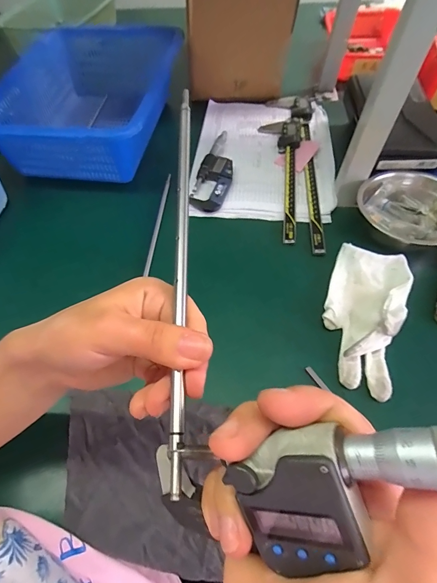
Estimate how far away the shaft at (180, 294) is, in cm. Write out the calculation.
Edges: (182, 92), (175, 501)
Real size ~ 24.9 cm
Size in the image = sqrt((182 - 175)**2 + (501 - 92)**2) = 409 px
Focal length ~ 330 px
Depth = focal length * real size / size in the image = 330 * 24.9 / 409 = 20.1 cm
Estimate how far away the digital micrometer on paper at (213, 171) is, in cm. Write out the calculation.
Edges: (226, 132), (197, 209)
Real size ~ 13.5 cm
Size in the image = sqrt((226 - 197)**2 + (209 - 132)**2) = 82 px
Depth = focal length * real size / size in the image = 330 * 13.5 / 82 = 54.3 cm
